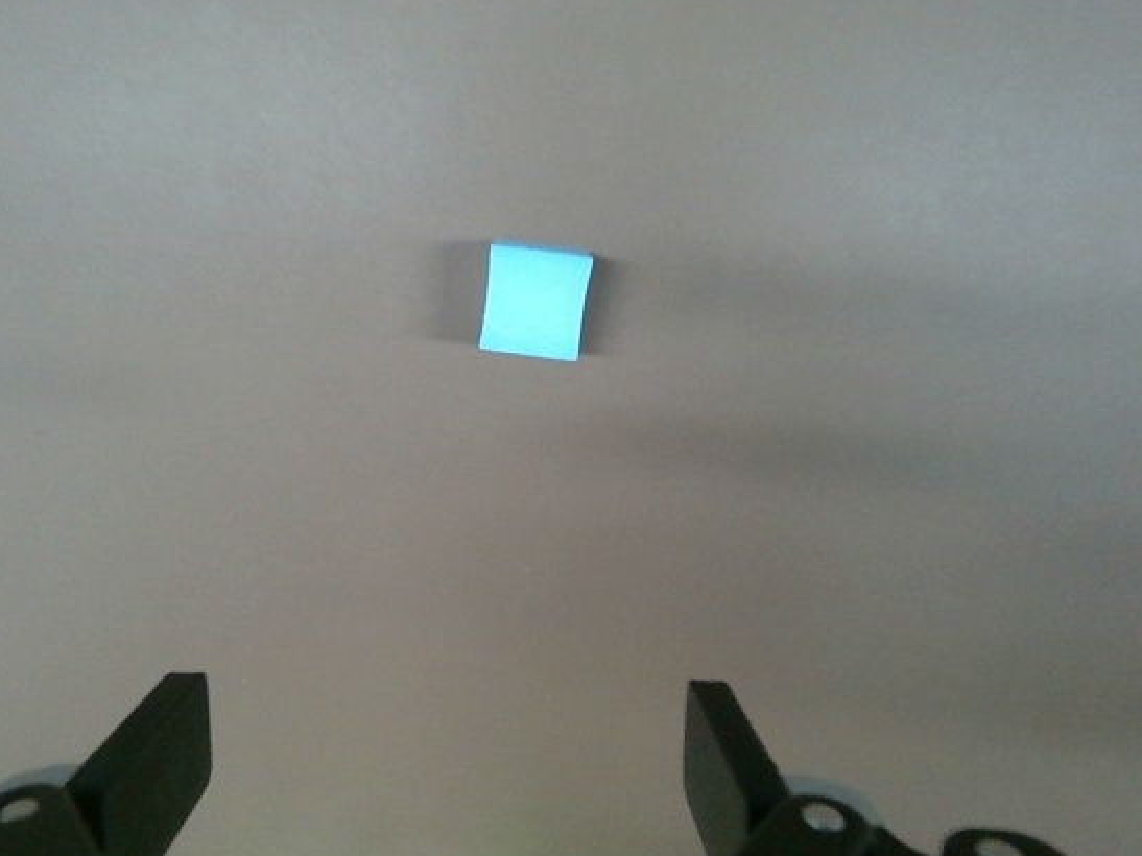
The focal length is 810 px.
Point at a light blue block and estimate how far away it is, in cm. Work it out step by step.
Pixel: (537, 284)
Edges: (527, 356), (543, 246)
Size in the image = sqrt((543 - 527)**2 + (356 - 246)**2) = 111 px
Real size ~ 6.4 cm
Depth = focal length * real size / size in the image = 810 * 6.4 / 111 = 46.7 cm
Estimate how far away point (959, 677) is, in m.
0.589
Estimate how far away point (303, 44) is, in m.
0.491
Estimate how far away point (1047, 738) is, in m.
0.600
